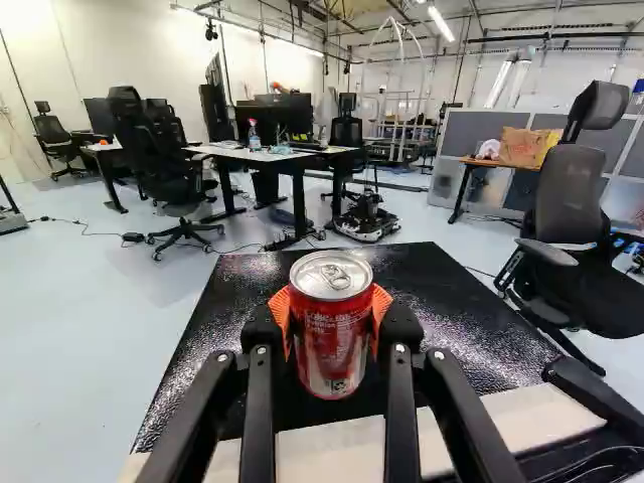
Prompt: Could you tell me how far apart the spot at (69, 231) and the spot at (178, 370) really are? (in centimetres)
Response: 328.7 cm

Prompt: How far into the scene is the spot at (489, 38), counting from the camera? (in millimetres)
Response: 5527 mm

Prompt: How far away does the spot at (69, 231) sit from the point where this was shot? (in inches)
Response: 92.7 in

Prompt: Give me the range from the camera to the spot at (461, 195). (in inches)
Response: 113.9 in

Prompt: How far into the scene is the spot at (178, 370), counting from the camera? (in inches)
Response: 10.0 in

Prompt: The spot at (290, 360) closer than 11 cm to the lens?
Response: No

